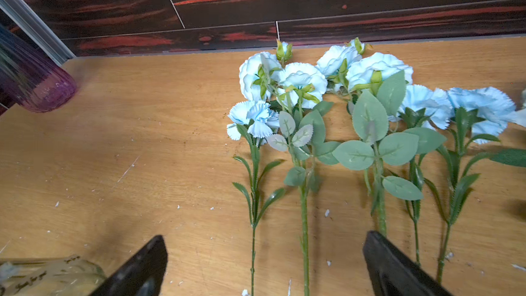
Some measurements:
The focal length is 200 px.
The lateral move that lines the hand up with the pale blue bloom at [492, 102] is 24.0 cm to the right.
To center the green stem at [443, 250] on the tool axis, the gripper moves 16.9 cm to the right and 9.3 cm down.
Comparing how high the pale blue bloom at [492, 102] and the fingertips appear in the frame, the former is higher.
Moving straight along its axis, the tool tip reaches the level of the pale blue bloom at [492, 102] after 14.1 cm.
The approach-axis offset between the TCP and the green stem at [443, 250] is 6.1 cm.
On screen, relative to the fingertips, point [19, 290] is lower.
